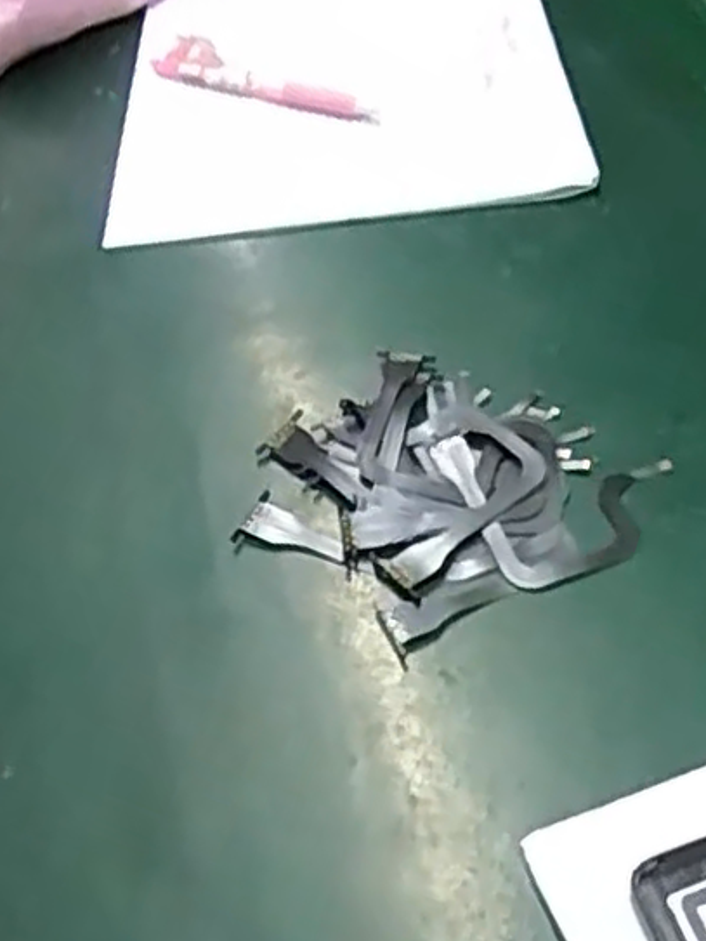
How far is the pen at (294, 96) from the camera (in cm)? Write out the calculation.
Opposite edges: (154, 59), (376, 115)
True span parallel to the image plane ≈ 11.2 cm
Span in pixels = √((376 - 154)² + (115 - 59)²) = 229 px
Focal length ≈ 1120 px
Distance = focal length · true span / span in pixels = 1120 · 11.2 / 229 = 54.8 cm
